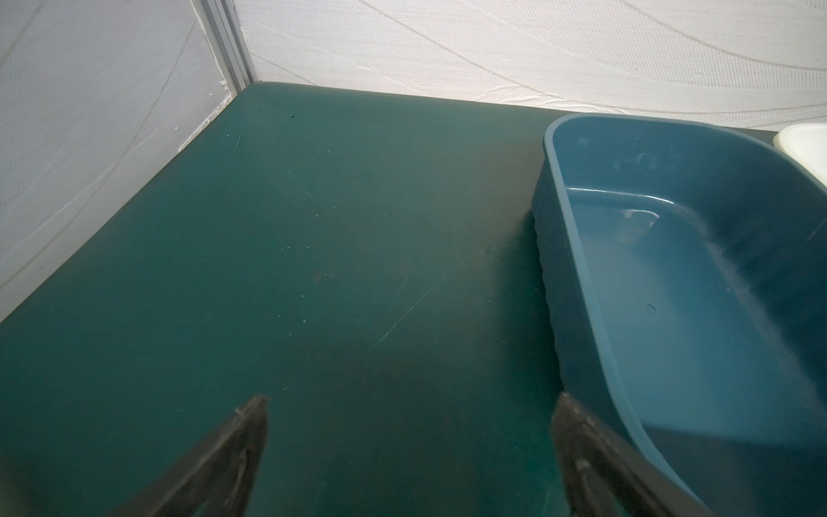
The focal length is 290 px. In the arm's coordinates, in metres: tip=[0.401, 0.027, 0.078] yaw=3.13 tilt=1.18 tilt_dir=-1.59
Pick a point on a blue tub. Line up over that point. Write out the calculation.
Blue tub: pixel (582, 313)
Spot straight below the gripper: (404, 453)
Error right in the picture ≈ 0.080 m
Error up in the picture ≈ 0.040 m
Picture right, in the arm's axes = (cos(yaw), sin(yaw)) = (cos(3.13), sin(3.13)) = (-1.000, 0.012)
Picture up, in the arm's axes = (-sin(yaw), cos(yaw)) = (-0.012, -1.000)
Move = error right * picture right + error up * picture up = 0.080 * (-1.000, 0.012) + 0.040 * (-0.012, -1.000) = (-0.080, -0.039) m
Goal = tip + move = (0.401, 0.027) + (-0.080, -0.039) = (0.321, -0.012) m
Distance to move = sqrt((-0.080)^2 + (-0.039)^2) = 0.089 m
Lined up before moving (within 0.02 m)? 0.089 >= 0.02, so no
